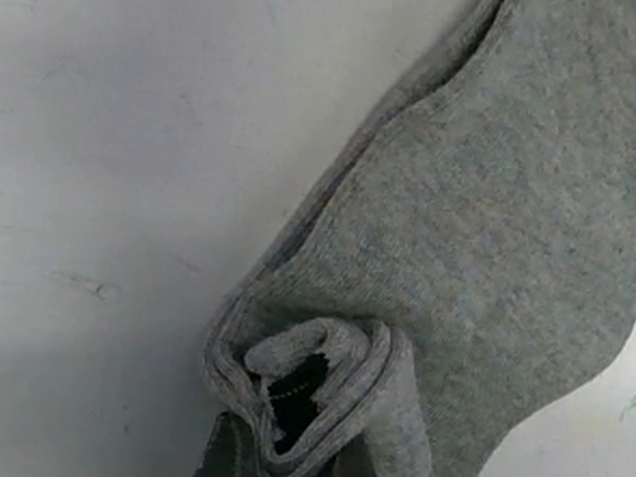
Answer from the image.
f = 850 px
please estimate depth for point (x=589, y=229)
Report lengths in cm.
It's about 18.0 cm away.

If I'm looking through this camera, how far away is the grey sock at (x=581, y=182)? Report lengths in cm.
Roughly 17.5 cm.

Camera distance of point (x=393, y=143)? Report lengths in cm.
Close to 15.5 cm.

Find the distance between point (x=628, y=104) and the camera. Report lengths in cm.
It's roughly 17.4 cm from the lens.

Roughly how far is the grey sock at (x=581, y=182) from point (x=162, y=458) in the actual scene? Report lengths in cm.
That's roughly 10.1 cm.

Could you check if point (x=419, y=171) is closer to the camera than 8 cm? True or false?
false

